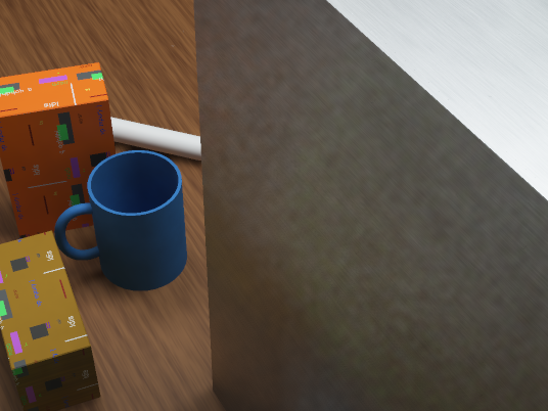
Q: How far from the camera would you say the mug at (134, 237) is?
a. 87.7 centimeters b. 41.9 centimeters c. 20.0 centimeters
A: a. 87.7 centimeters
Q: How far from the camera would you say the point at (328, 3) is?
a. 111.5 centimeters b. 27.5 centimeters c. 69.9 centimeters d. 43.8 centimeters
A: d. 43.8 centimeters
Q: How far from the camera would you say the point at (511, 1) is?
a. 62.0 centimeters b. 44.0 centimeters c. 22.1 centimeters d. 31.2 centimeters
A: b. 44.0 centimeters
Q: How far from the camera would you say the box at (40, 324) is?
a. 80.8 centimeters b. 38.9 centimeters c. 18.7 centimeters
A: a. 80.8 centimeters
